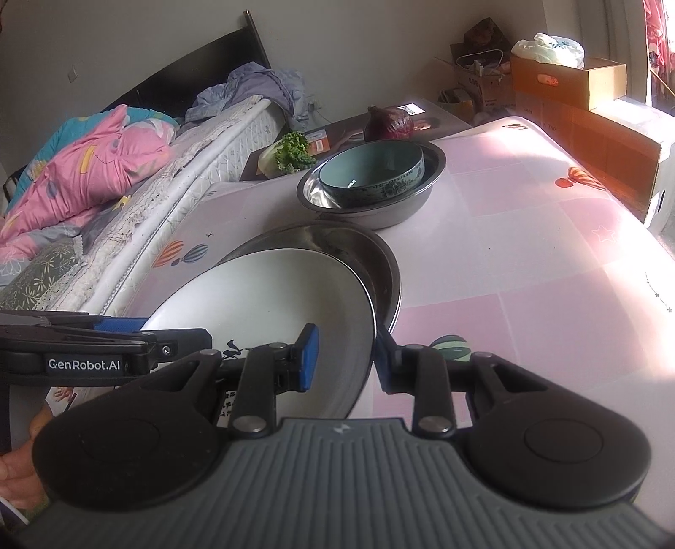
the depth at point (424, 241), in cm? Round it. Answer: 29 centimetres
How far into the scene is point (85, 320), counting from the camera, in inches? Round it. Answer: 7 inches
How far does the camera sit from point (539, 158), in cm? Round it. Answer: 34 centimetres
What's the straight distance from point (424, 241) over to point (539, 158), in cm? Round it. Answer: 22 centimetres
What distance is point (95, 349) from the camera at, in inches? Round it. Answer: 4 inches
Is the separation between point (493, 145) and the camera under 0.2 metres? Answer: No
